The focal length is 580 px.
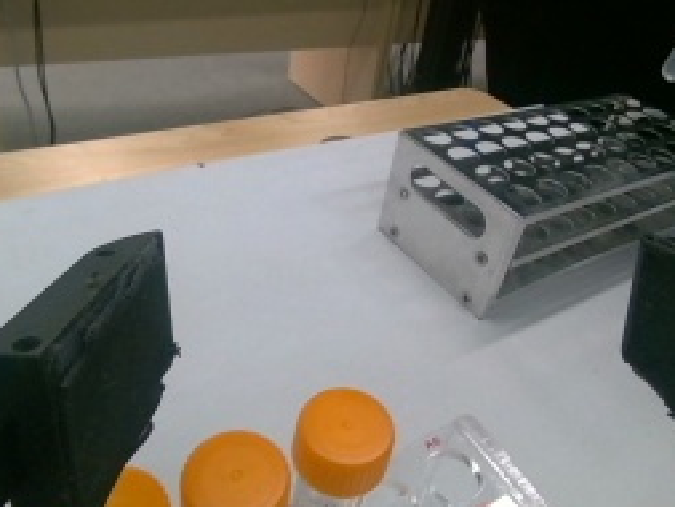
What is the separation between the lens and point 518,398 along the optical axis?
0.294m

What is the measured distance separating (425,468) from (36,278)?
0.243 meters

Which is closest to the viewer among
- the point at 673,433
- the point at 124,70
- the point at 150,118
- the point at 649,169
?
the point at 673,433

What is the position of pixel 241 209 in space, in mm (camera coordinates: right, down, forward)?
(-65, -30, 396)

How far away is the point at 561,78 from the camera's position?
1.361 meters

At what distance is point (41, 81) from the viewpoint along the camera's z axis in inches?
54.12

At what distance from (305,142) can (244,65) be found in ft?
7.197

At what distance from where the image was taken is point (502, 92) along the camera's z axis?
154.8cm

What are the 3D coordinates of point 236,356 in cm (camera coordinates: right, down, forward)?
(-5.1, 5.2, 29.1)

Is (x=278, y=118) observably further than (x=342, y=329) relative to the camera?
Yes

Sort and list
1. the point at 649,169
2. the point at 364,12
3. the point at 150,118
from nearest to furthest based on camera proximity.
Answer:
1. the point at 649,169
2. the point at 364,12
3. the point at 150,118

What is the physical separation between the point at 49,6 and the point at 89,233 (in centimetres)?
124.1

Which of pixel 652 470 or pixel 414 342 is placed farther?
pixel 414 342

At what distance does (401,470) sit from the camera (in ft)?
0.566

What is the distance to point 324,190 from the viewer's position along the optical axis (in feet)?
1.417

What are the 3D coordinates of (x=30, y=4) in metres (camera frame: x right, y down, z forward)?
(-0.690, -0.561, 1.297)

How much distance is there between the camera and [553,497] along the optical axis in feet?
0.825

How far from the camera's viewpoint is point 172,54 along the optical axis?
155.1 cm

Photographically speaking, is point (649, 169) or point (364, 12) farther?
point (364, 12)

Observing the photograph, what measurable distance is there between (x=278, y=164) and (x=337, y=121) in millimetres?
147

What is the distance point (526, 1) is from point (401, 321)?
51.75 inches

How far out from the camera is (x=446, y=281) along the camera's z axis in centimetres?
35.4

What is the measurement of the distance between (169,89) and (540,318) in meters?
2.155
